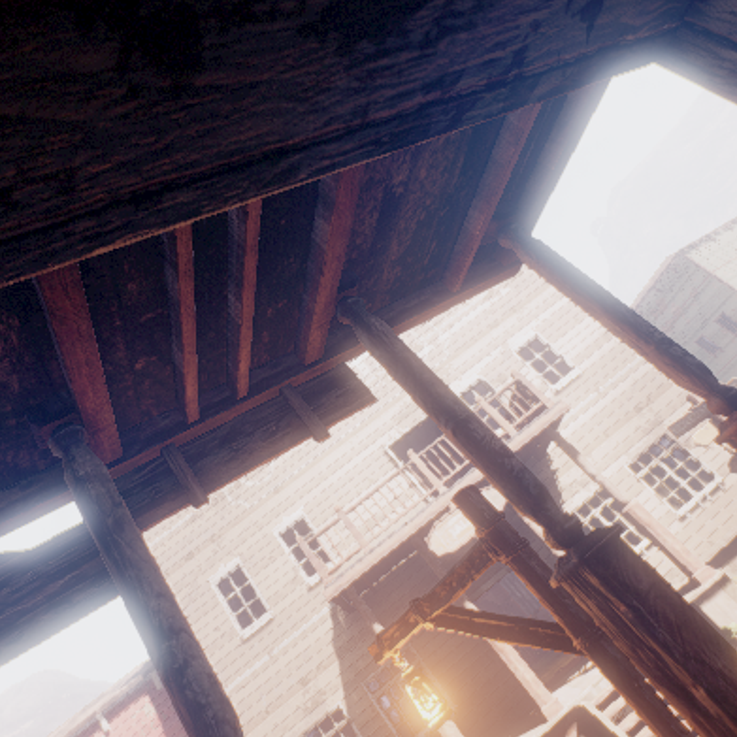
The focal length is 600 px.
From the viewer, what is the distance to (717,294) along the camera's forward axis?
3886 cm

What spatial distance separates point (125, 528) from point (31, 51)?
2.77m

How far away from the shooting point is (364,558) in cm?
1196

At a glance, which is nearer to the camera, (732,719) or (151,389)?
(732,719)

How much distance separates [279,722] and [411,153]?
13.8 metres

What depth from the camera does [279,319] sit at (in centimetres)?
405

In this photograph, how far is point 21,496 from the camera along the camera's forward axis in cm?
339

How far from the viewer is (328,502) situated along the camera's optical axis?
1578 centimetres

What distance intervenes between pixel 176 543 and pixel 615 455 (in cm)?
1127

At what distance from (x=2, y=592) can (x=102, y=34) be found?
360 cm

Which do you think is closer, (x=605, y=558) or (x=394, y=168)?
(x=605, y=558)

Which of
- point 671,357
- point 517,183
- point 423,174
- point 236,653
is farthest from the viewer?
point 236,653

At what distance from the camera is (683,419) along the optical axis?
12.2m

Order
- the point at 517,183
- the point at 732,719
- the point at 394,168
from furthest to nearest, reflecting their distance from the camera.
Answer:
the point at 517,183, the point at 394,168, the point at 732,719

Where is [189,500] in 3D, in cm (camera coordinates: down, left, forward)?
(82, 113, 369)

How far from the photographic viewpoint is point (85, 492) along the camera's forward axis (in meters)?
2.91

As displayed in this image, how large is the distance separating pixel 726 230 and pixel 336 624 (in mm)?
38631

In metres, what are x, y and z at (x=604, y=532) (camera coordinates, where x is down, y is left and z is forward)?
(0.82, -1.16, 3.33)

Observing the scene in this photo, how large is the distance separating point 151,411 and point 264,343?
90 cm

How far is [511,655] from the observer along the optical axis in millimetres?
11583

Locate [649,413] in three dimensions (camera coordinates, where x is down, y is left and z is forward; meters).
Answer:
(1.06, -6.79, 16.20)

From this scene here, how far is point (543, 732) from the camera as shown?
35.8ft

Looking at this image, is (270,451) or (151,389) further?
(270,451)
